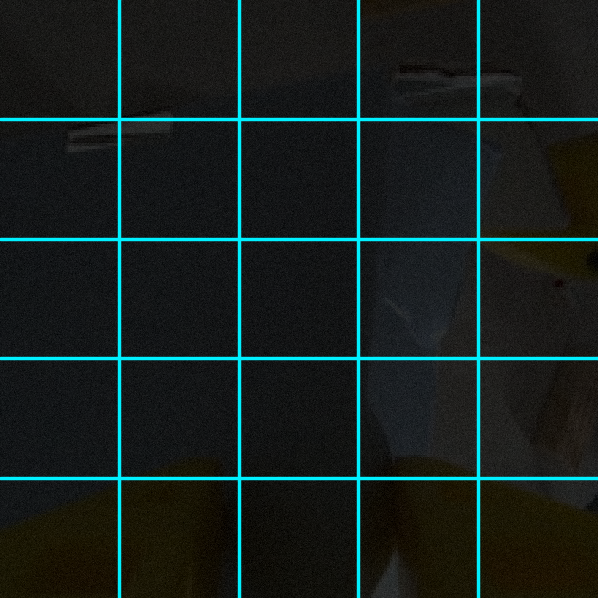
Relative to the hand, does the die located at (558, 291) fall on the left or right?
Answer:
Easy: right.
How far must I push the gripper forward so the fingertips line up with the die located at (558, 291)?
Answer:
Around 9.8 in forward.
